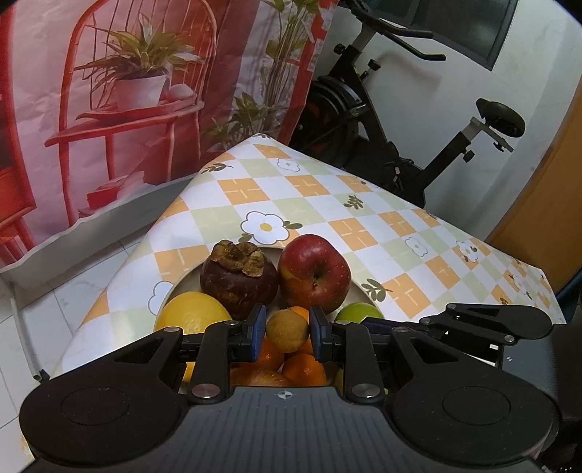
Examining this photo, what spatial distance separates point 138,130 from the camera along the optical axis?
56.1cm

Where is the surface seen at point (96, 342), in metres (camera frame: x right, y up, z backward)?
(-0.144, -0.073, -0.161)

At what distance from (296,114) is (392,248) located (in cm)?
86.0

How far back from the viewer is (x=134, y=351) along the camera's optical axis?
77 mm

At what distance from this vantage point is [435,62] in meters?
0.89

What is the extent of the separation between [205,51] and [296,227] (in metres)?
0.58

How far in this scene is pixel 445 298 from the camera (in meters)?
0.31

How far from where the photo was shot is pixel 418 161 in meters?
1.17

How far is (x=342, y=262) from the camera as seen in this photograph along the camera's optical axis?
21.2cm

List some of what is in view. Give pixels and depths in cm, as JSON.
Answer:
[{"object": "table", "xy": [364, 226], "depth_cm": 37.0}, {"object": "exercise bike", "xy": [365, 104], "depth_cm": 96.7}, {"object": "yellow lemon", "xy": [193, 313], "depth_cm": 15.0}, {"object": "dark mangosteen", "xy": [238, 278], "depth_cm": 18.2}, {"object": "red apple", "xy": [314, 277], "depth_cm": 20.5}, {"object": "small brownish-yellow fruit", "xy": [287, 329], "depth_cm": 13.9}]

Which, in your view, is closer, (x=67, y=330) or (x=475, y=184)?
(x=67, y=330)

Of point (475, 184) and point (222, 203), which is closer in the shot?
point (222, 203)

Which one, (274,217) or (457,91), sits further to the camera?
(457,91)

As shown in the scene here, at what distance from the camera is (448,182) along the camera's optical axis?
1.12 metres

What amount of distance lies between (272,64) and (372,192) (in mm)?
614

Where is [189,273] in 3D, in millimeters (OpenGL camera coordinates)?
(-75, -21, -202)

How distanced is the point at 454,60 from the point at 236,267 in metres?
1.33

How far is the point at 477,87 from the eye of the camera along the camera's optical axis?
82.8cm
